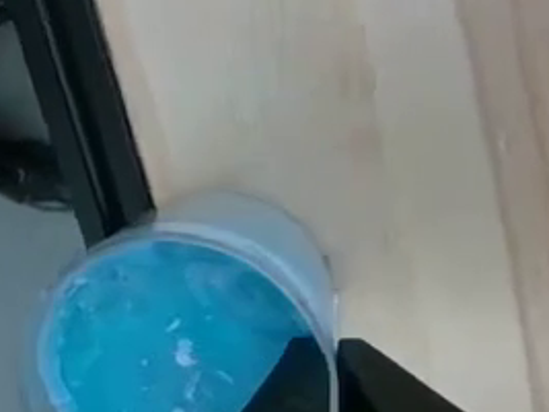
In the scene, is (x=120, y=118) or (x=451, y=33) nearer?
(x=451, y=33)

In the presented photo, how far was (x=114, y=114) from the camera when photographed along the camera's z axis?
146 mm

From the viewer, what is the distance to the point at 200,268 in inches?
4.83

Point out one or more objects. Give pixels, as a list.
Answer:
- clear cup (173,357)

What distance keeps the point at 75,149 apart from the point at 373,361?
0.089 meters

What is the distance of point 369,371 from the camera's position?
9.0 centimetres

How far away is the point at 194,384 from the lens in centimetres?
12.3

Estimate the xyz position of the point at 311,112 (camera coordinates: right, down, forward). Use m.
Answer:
(0.007, -0.018, 0.135)

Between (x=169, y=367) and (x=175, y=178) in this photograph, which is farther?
(x=175, y=178)

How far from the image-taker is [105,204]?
5.96 inches

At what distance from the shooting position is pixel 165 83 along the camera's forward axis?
0.468ft

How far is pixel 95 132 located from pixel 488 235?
0.282ft

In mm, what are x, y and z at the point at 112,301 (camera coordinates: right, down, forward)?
(-30, 18, 123)

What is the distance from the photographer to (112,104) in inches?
5.74

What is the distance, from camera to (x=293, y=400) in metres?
0.080

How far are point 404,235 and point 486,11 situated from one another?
4.4 centimetres
